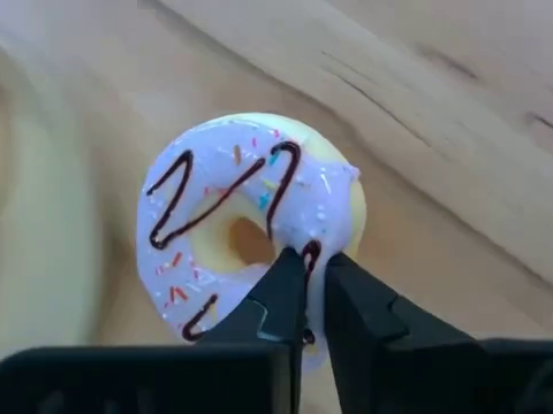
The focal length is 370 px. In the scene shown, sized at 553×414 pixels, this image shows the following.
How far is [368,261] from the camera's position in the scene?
0.142 m

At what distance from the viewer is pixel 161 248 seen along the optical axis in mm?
127

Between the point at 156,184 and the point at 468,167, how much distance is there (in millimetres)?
107

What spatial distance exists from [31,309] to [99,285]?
47 millimetres

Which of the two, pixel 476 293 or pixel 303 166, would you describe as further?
pixel 476 293

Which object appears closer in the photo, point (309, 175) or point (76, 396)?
point (76, 396)

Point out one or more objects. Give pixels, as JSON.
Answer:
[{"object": "purple donut", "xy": [244, 224]}]

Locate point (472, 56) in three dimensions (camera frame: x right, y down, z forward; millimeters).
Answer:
(67, -51, 126)

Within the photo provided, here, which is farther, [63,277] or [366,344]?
[63,277]

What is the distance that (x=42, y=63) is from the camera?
0.198 meters

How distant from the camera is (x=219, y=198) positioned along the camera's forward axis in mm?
119

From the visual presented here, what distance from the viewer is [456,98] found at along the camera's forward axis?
12.8cm

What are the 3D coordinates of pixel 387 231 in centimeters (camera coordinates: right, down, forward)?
(4.1, 0.9, 13.9)

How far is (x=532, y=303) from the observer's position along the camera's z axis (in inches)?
4.82

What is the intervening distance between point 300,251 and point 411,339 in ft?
0.153

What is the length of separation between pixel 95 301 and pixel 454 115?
0.183 meters

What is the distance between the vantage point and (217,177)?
118 millimetres

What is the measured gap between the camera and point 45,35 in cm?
19.7
